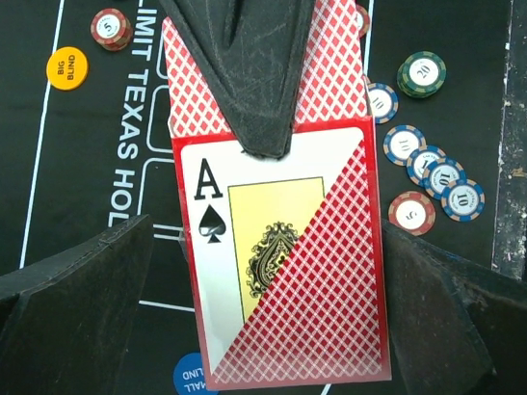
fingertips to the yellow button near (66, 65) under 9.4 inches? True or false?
false
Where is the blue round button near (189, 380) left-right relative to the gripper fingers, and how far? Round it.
left 3 inches
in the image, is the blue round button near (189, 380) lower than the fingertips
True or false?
true
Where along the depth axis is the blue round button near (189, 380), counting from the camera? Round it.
14 inches
